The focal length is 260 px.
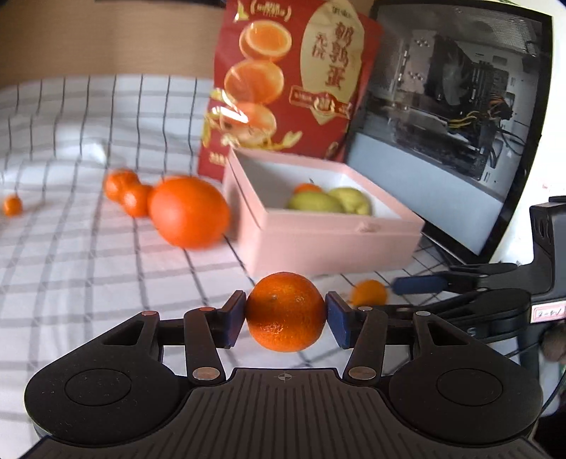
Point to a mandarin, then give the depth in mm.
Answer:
[286,313], 125 mm

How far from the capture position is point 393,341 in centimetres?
8.8

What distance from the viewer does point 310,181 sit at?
0.418 meters

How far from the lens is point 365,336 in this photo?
7.9cm

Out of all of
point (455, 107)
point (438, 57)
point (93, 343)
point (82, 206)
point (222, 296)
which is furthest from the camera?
point (455, 107)

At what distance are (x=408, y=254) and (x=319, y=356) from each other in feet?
0.605

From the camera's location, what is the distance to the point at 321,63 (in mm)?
353

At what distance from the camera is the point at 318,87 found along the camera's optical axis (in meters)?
0.372

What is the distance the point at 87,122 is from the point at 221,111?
0.216 meters

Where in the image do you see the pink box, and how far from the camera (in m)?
[318, 246], 0.240 m

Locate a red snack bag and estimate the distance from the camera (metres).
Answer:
(290,88), 0.360 metres

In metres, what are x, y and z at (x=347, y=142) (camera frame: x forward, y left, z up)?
(0.504, -0.130, 0.183)

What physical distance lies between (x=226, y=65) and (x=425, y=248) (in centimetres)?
42.0

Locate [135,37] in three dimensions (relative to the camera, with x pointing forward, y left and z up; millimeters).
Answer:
(289, 239, 318)

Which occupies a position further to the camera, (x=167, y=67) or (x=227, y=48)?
(x=167, y=67)

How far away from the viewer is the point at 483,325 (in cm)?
11.4

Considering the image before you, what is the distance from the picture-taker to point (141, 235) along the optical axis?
0.248 meters

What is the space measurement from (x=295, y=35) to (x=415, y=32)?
0.220 metres

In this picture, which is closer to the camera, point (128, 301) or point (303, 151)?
point (128, 301)

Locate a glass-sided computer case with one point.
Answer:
(460, 105)

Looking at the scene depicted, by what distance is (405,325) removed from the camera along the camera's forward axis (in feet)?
0.283
